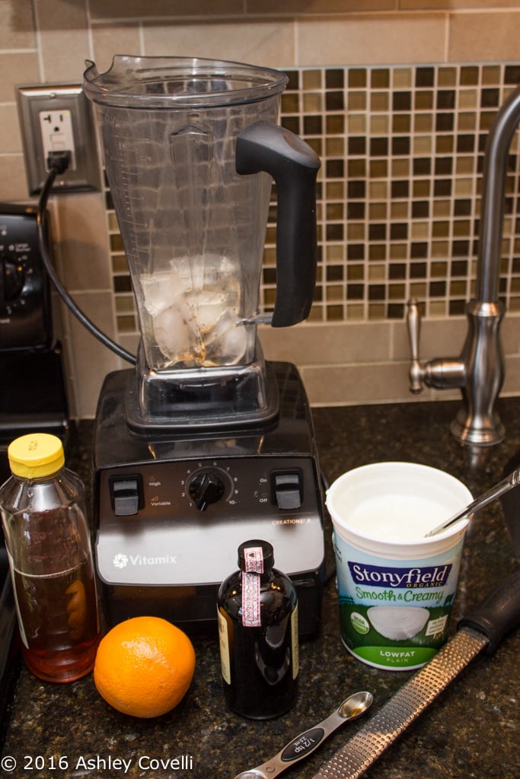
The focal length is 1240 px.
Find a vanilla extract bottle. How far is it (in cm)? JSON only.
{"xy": [258, 635], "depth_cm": 89.3}
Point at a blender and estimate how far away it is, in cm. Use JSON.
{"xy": [204, 339], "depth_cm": 101.2}
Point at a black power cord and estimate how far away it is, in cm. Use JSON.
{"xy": [56, 170], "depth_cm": 118.7}
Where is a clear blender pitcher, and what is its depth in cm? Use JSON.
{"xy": [205, 227], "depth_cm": 100.2}
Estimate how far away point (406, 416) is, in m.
1.318
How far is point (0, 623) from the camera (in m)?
0.967
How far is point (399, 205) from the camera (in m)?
1.265
